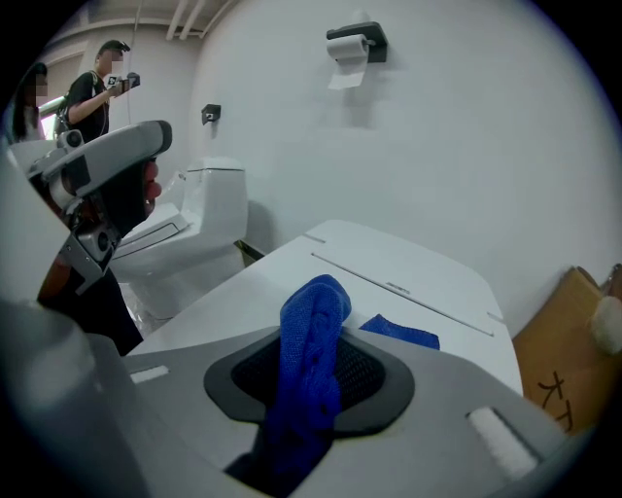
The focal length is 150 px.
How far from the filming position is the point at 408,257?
0.25 m

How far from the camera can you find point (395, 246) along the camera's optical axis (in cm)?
28.1

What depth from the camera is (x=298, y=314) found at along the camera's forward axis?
8.5cm

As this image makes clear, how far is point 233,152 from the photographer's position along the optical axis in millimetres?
780

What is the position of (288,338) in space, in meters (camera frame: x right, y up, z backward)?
(-0.014, -0.052, -0.079)

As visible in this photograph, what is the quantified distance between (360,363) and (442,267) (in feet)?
0.94

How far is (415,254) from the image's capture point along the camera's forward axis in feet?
0.86

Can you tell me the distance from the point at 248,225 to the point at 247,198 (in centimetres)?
36.1

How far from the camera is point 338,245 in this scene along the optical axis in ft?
0.86

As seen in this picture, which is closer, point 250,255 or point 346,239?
point 346,239

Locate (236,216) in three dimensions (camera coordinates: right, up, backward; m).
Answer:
(-0.321, 0.150, -0.582)

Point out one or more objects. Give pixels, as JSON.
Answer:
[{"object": "toilet roll holder", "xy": [379, 47]}]

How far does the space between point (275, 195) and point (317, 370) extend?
2.395 feet

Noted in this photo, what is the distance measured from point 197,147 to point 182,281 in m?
1.48

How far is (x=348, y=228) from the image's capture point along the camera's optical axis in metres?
0.33

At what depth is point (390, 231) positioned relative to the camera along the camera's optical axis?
43.6 cm

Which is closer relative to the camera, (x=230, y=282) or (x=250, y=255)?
(x=230, y=282)
